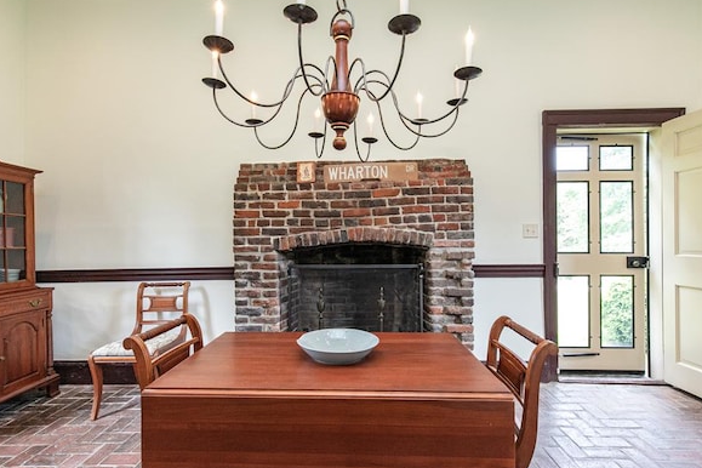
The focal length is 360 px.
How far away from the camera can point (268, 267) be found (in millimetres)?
2551

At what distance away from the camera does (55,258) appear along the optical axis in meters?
2.72

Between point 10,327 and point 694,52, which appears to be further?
point 694,52

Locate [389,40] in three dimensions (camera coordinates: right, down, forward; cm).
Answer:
(28, -143, 270)

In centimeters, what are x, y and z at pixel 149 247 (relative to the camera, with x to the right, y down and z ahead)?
(-153, 11, 271)

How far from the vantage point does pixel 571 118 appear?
2.64m

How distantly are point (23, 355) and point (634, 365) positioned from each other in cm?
434

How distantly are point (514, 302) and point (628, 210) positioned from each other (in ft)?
3.89

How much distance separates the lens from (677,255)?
2.53 metres

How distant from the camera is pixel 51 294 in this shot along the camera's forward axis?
8.02 ft

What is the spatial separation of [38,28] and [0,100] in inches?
25.5

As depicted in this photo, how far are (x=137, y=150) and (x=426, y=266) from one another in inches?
91.7

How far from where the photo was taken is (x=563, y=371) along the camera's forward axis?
2880 millimetres

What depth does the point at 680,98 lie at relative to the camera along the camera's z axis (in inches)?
105

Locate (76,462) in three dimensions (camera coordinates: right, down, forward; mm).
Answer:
(-1330, 1108, 1710)

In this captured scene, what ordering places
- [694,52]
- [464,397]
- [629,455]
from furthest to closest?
1. [694,52]
2. [629,455]
3. [464,397]

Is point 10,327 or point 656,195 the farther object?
point 656,195

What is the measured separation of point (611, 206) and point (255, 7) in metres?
3.12

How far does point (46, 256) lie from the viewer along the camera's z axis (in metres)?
2.72

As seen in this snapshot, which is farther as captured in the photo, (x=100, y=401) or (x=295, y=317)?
(x=295, y=317)

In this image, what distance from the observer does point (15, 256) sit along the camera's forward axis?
2322 mm

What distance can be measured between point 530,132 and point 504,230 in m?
0.74

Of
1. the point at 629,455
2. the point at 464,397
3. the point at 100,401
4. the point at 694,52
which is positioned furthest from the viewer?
the point at 694,52
